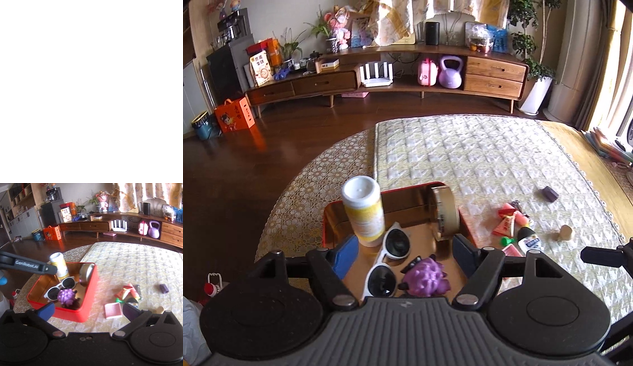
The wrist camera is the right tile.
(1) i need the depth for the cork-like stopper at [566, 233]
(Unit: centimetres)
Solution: 28.3cm.
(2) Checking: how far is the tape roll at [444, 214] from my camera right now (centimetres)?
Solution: Approximately 25.2cm.
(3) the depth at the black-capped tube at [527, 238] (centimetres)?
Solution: Somewhere near 28.7cm.
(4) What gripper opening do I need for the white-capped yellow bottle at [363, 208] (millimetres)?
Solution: Just about 44mm.
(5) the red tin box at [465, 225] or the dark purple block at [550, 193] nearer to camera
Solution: The red tin box sits closer.
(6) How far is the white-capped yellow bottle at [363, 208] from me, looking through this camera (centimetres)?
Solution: Roughly 22.8cm from the viewpoint.
